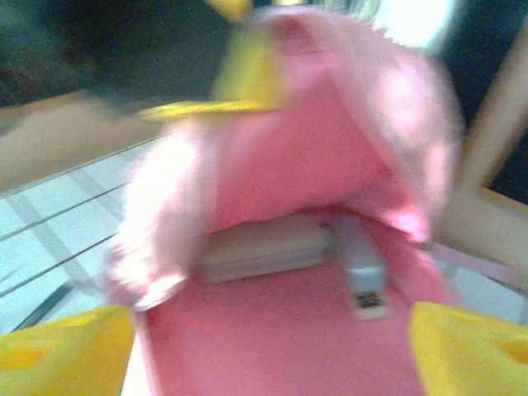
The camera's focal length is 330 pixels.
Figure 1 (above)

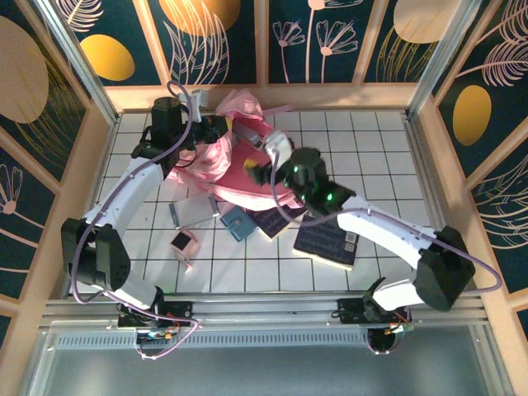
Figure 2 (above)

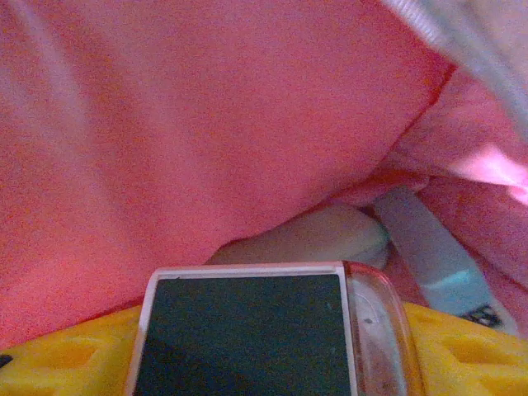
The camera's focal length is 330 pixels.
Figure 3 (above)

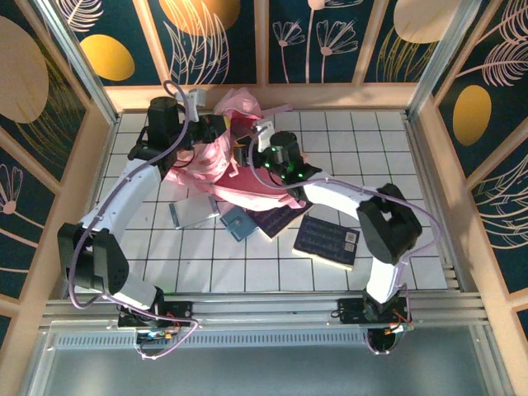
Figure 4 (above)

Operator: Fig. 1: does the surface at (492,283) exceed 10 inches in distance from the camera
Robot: yes
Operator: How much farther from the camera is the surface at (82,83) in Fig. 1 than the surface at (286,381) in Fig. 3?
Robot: 2.7 inches
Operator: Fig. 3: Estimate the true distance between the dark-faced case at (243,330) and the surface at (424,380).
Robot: approximately 1.6 inches
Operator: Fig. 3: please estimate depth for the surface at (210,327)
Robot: approximately 2.7 inches
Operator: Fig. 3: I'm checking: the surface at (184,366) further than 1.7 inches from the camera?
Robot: yes
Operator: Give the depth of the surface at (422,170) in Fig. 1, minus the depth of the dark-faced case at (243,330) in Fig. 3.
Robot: 6.3 inches
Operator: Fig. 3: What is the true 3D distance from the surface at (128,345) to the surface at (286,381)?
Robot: approximately 1.4 inches
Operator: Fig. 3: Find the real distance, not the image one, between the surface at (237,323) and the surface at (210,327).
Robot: approximately 0.2 inches
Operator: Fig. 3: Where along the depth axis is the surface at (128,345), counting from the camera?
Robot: approximately 2.9 inches
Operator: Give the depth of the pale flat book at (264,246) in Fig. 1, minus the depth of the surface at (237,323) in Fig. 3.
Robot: 10.3 inches
